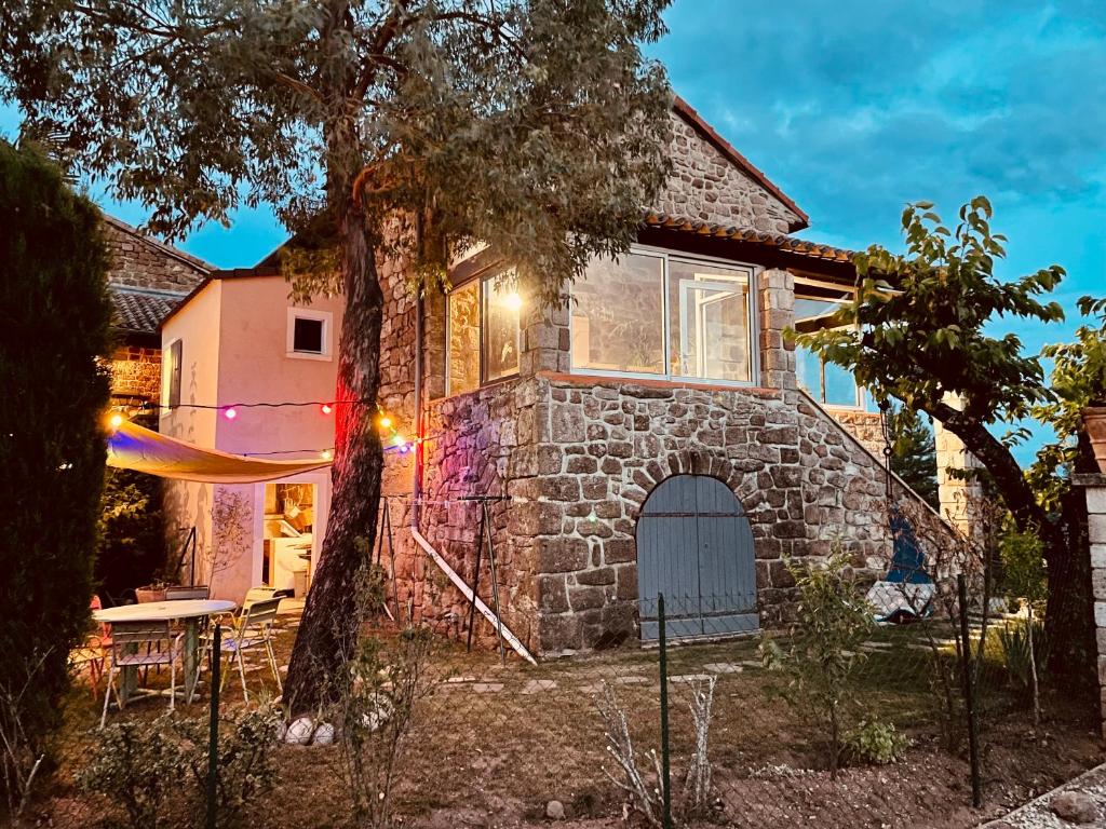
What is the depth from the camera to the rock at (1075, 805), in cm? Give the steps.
Edge pixels: (1049, 809), (1097, 805)
Real size across the line of sight ≈ 22.2 cm
Size in pixels = √((1097 - 1049)² + (809 - 805)²) = 48 px
Focal length ≈ 810 px
Distance = focal length × real size / size in pixels = 810 × 22.2 / 48 = 374.6 cm
